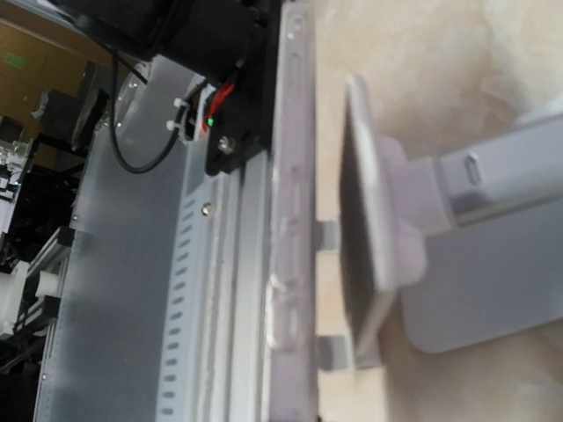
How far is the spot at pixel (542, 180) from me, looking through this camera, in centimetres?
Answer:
9.9
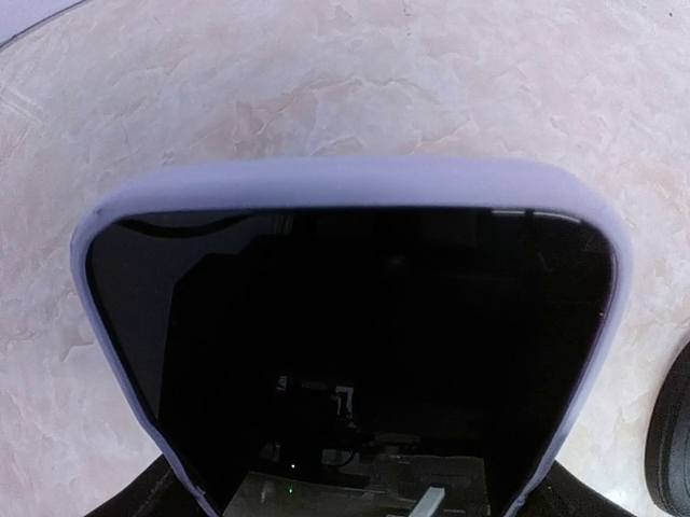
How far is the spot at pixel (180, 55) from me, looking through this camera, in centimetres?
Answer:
18.1
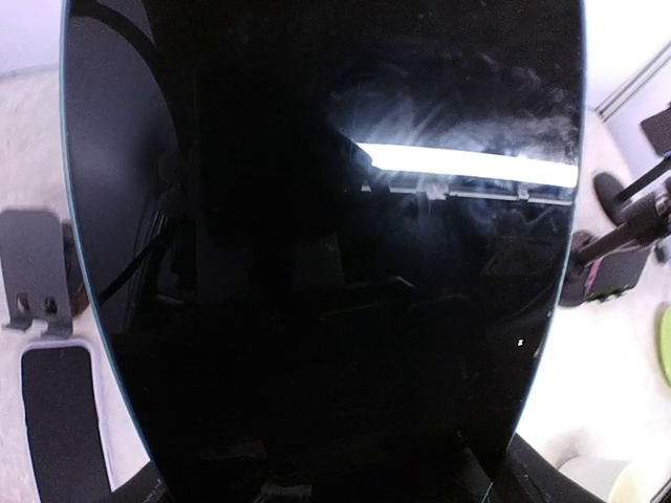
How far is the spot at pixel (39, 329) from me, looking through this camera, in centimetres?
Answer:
23.9
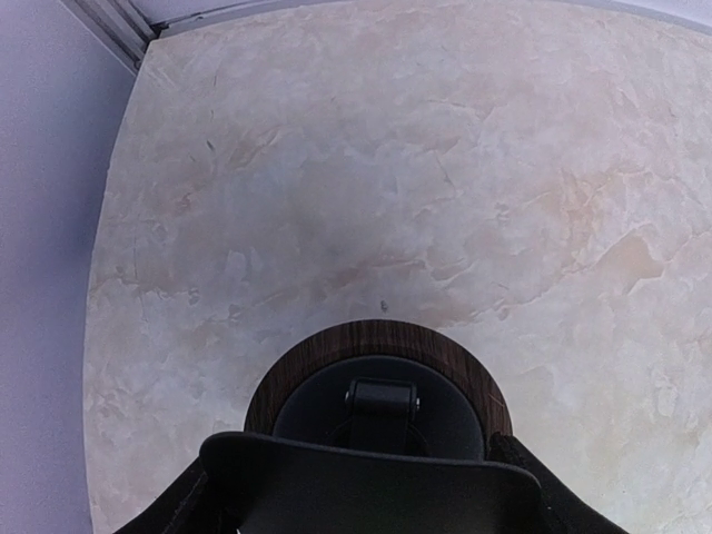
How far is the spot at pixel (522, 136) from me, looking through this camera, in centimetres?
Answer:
19.6
